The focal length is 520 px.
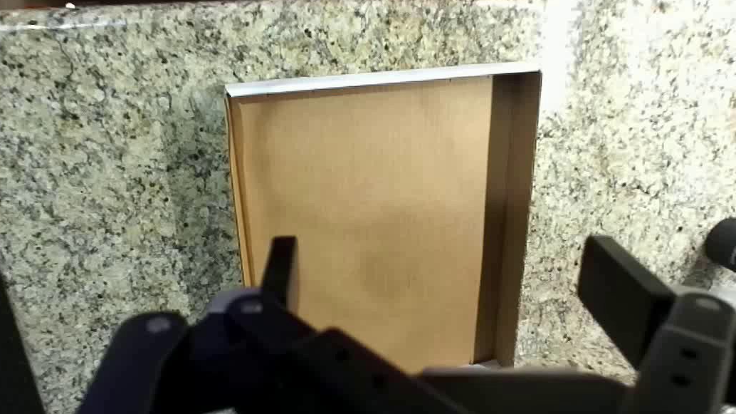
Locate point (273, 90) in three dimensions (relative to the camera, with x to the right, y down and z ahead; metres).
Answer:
(-0.090, -0.110, 0.491)

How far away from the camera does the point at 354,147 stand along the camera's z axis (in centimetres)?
55.3

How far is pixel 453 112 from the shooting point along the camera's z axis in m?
0.574

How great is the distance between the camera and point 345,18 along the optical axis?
19.87 inches

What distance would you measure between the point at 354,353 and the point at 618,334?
0.283ft

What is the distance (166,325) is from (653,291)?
0.112m

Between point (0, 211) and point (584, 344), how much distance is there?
0.741 m

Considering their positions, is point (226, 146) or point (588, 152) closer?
point (226, 146)

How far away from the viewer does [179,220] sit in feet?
1.730

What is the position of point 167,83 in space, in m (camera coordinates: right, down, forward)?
(-0.186, -0.114, 0.477)

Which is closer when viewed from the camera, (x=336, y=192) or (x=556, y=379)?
(x=556, y=379)

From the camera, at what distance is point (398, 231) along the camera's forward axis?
1.997ft

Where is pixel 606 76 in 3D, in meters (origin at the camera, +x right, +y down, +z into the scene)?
(0.277, -0.152, 0.622)

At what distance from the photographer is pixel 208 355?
4.28 inches

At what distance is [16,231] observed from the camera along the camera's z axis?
480 millimetres

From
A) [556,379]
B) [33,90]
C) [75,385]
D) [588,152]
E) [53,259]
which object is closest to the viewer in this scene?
[556,379]

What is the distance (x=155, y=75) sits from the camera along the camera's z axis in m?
0.471

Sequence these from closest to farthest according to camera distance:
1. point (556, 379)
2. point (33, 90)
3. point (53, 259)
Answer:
point (556, 379) → point (33, 90) → point (53, 259)

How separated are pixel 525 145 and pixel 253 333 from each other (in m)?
0.536

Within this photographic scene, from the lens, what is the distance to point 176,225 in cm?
52.8

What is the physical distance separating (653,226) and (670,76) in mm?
206

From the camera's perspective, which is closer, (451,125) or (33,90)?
(33,90)

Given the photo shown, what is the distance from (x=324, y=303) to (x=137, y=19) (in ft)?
1.161
